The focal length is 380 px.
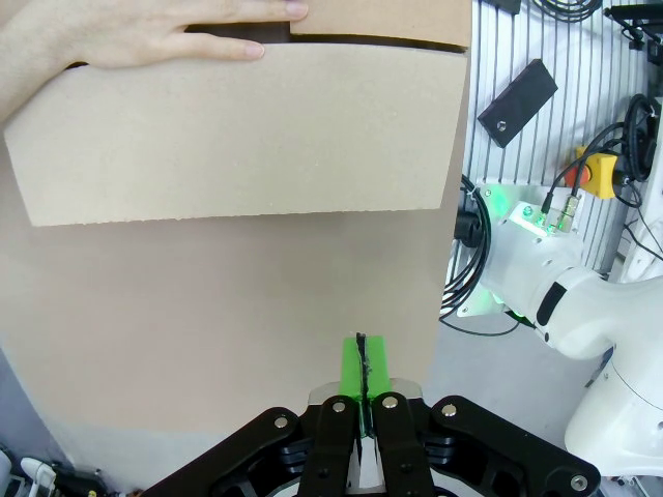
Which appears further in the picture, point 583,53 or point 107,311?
point 583,53

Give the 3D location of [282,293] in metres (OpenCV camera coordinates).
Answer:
(-0.050, 0.045, 0.404)

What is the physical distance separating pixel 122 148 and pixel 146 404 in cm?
37.8

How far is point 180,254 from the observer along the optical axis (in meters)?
0.367

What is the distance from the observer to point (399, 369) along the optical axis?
0.480 meters

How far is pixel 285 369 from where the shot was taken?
17.80 inches

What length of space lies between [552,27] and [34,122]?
26.50 inches

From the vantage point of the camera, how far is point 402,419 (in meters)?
0.094

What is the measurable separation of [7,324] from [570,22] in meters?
0.933

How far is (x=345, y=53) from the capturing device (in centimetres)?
21.1

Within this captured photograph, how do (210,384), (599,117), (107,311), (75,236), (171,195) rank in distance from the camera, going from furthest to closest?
(599,117) > (210,384) > (107,311) > (75,236) > (171,195)

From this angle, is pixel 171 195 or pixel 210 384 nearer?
pixel 171 195

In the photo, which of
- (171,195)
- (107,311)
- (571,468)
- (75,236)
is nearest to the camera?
(571,468)

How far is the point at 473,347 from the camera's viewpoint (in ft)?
2.656

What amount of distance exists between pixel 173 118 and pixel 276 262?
19.8cm

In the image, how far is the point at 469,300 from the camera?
61.2cm

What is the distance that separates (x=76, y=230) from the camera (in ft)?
1.100

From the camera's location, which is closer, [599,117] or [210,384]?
[210,384]

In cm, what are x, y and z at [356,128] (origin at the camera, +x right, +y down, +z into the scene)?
(1.9, -8.2, 24.2)

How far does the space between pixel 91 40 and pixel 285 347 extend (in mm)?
373

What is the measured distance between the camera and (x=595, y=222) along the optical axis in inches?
23.84

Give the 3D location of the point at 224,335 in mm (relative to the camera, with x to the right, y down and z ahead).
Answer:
(-121, 98, 417)

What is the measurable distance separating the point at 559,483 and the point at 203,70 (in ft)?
0.840
